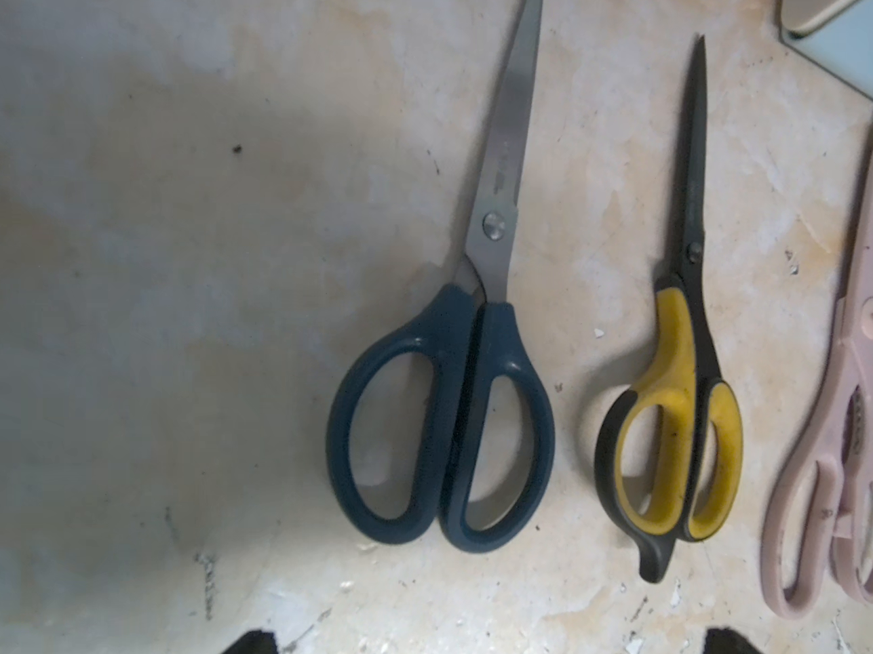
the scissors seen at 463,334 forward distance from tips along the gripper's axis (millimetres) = 59
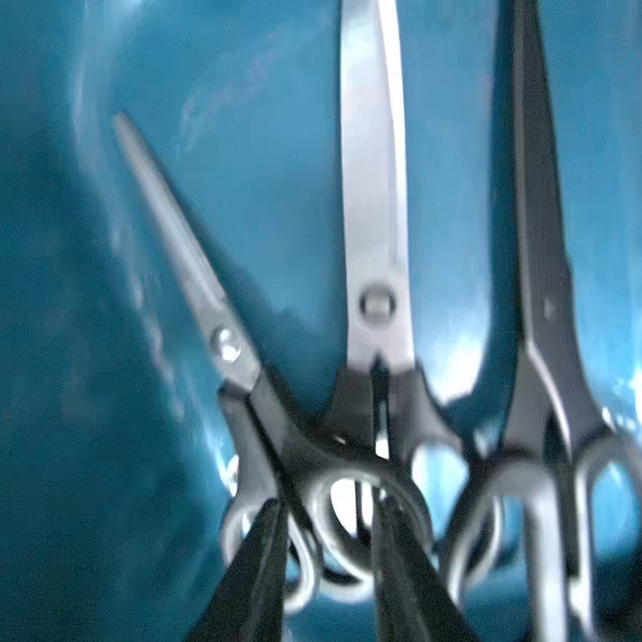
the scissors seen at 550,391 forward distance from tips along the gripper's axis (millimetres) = 16
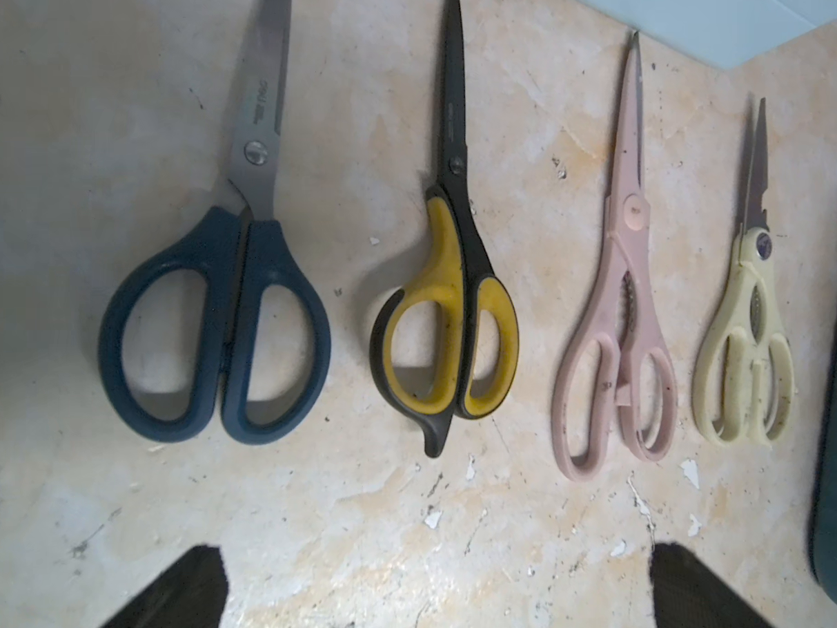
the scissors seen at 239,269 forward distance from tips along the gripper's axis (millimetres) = 78
